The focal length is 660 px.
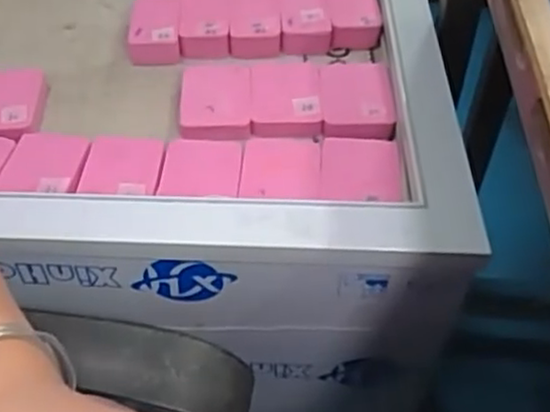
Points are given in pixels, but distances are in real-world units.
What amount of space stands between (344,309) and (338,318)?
0.014m

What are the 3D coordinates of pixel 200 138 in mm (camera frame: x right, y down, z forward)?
(-60, -55, 522)

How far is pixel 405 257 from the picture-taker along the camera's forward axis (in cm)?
43.8

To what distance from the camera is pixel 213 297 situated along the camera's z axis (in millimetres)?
487

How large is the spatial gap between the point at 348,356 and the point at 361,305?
0.278ft

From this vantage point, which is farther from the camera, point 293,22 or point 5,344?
point 293,22

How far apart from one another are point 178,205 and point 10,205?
0.117 metres

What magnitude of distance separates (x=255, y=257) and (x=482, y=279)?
66.5 cm

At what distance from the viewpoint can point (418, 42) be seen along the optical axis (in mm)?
556

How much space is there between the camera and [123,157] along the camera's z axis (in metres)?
0.507

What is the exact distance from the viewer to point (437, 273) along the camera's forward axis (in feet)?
1.493

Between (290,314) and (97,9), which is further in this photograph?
(97,9)

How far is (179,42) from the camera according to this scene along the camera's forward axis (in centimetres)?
57.9

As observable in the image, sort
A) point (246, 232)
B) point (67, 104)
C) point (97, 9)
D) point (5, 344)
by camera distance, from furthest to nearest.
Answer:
1. point (97, 9)
2. point (67, 104)
3. point (246, 232)
4. point (5, 344)

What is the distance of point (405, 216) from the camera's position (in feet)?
1.470

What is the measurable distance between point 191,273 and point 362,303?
0.402 feet

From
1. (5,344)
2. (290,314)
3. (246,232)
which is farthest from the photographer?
(290,314)

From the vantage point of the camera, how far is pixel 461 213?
44.9cm

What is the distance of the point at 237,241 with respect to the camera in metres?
0.433

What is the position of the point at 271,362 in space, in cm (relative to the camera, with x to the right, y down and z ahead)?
(-0.5, 12.6, 57.5)

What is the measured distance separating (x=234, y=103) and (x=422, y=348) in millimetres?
242

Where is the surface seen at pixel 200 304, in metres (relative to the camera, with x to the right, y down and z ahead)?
(-0.056, 0.070, 0.500)

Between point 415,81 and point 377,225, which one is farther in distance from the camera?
point 415,81
